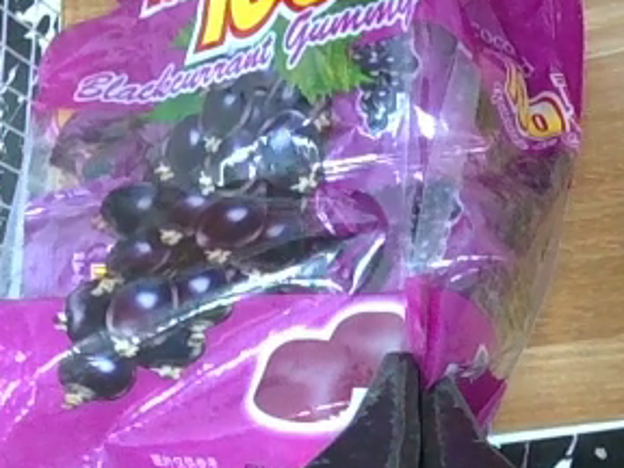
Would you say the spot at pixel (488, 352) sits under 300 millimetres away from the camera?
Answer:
yes
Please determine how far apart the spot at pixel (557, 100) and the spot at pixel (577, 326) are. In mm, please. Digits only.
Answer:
60
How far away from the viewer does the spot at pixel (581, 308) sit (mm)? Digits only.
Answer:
204
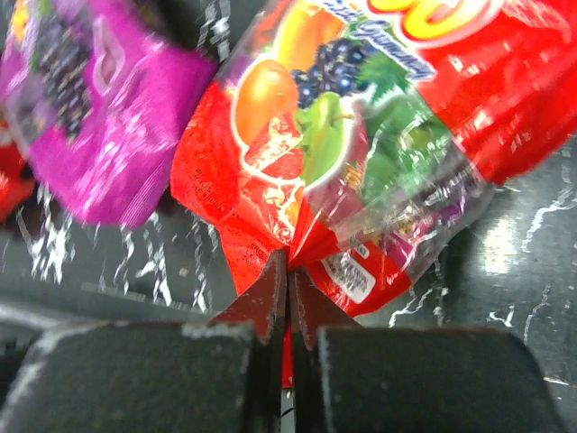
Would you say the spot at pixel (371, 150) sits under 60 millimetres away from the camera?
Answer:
no
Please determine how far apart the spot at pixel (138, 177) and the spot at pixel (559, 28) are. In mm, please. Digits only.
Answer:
207
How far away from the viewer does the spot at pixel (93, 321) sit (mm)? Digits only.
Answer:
315
